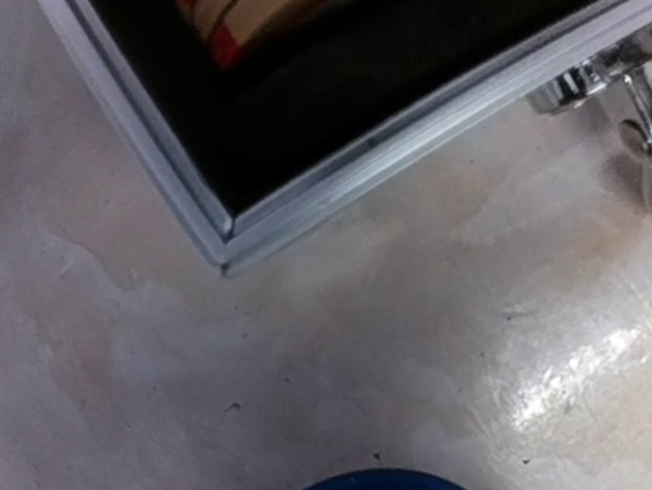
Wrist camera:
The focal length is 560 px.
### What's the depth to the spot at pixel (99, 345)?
8.8 centimetres.

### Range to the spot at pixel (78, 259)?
That's 8.7 centimetres.

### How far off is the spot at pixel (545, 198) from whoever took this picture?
Somewhere near 8.3 centimetres.

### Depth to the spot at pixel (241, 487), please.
9.1 centimetres, roughly.

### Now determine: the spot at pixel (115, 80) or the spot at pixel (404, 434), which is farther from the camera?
It's the spot at pixel (404, 434).

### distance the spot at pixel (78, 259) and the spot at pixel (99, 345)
1.5 centimetres or so.

